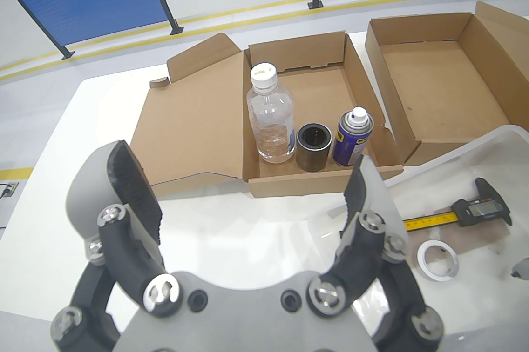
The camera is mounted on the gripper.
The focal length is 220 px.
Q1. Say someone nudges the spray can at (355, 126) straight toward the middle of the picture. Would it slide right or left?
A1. left

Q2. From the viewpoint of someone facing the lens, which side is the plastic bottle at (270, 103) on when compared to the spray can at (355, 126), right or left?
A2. right

